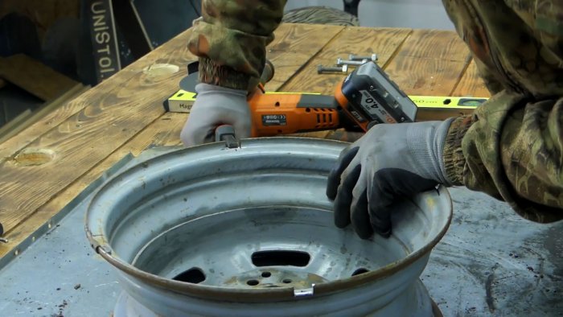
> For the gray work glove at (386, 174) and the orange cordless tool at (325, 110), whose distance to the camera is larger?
the orange cordless tool
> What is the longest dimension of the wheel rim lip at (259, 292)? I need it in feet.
1.1 ft
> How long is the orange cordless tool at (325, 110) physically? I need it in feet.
1.2 ft
